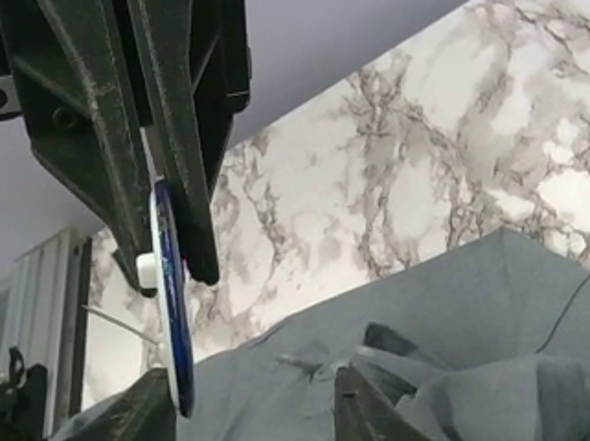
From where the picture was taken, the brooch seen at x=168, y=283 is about one hundred twenty-one millimetres away.
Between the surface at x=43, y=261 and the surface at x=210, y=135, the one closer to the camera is the surface at x=210, y=135.
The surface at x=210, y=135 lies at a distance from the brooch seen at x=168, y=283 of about seventy-five millimetres.
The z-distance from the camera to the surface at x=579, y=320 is four hundred twenty-four millimetres.
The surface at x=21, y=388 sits six hundred eighty-seven millimetres from the camera.
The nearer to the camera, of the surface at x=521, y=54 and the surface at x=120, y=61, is the surface at x=120, y=61.
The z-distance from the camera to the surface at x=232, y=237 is six hundred sixty-nine millimetres.
